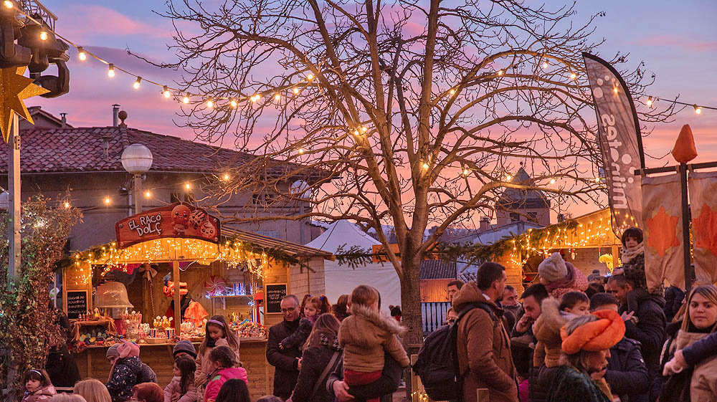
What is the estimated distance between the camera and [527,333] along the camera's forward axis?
5.66 meters

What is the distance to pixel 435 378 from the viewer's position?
5.43 meters

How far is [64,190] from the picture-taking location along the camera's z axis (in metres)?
24.1

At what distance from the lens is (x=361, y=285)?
18.5 feet

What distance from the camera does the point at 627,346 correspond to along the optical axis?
483cm

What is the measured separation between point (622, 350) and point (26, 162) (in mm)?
21868

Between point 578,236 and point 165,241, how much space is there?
23.9 ft

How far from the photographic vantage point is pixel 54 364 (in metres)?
10.2

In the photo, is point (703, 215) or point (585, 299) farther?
point (703, 215)

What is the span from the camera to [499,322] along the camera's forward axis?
5332mm

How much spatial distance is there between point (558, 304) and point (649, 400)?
1.29m

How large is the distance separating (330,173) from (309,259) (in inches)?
92.1

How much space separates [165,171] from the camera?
23406 mm

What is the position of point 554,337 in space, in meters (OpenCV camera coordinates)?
(1.02, 0.71, 4.20)

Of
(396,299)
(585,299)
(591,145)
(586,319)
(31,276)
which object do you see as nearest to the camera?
(586,319)

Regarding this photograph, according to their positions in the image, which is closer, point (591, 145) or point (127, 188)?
point (591, 145)

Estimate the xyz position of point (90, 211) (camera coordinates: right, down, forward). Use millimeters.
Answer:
(-7978, 320, 24031)

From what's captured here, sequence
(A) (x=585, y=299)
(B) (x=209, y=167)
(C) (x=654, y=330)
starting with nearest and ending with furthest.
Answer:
1. (A) (x=585, y=299)
2. (C) (x=654, y=330)
3. (B) (x=209, y=167)

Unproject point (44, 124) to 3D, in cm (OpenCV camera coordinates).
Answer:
(-1142, -279, 2936)

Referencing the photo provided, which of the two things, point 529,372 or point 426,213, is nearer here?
point 529,372

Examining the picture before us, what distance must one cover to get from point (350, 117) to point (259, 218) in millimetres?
2054

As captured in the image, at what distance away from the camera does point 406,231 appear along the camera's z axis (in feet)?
41.3

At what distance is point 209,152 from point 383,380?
2119 centimetres
